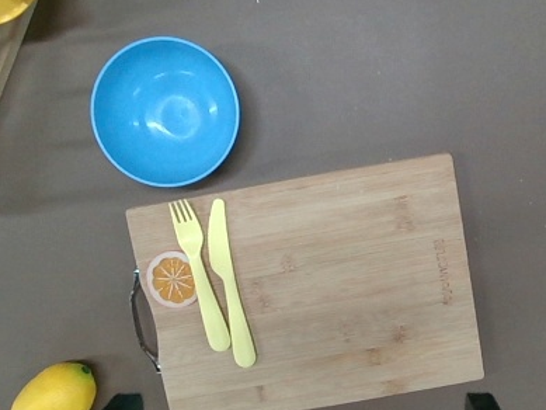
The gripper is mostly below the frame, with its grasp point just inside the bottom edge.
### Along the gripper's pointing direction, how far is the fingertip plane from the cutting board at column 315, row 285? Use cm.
38.3cm.

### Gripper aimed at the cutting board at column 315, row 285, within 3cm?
No

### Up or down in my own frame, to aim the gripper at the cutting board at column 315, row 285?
Down.

